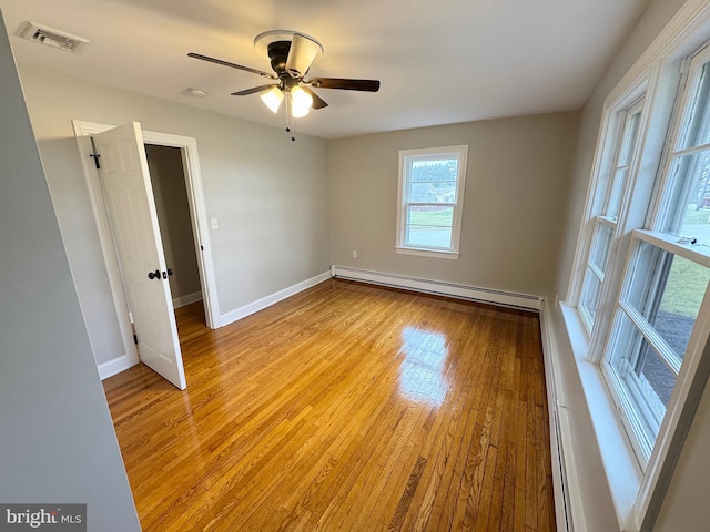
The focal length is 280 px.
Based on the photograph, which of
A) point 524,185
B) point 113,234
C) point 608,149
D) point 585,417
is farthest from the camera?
point 524,185

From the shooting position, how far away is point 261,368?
8.11 feet

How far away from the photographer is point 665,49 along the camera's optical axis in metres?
1.09

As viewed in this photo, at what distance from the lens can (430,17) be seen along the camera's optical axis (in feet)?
4.46

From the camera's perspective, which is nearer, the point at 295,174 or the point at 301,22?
the point at 301,22

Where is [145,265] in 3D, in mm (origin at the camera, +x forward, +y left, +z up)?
(2121, 1606, 4)

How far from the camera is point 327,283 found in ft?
15.7

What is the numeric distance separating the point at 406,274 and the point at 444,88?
266 centimetres

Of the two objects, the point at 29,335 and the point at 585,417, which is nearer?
the point at 29,335

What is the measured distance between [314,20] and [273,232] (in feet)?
8.82

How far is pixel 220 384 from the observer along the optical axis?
228 cm

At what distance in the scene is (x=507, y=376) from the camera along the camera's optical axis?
2354mm

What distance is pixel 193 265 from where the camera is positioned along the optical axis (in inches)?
157

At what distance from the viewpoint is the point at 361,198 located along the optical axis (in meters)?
4.48

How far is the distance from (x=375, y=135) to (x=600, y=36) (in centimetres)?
286

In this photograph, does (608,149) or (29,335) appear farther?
(608,149)

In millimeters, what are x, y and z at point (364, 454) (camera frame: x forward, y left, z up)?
(1668, -57, -1142)

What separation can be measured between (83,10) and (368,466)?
273cm

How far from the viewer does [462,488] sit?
1483mm

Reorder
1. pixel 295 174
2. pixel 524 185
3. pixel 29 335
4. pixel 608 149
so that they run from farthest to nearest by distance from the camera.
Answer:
1. pixel 295 174
2. pixel 524 185
3. pixel 608 149
4. pixel 29 335

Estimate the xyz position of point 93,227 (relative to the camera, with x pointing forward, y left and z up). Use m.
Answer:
(2.19, 2.07, 0.30)

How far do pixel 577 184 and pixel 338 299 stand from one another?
3007mm

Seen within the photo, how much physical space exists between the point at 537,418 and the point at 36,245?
263 centimetres
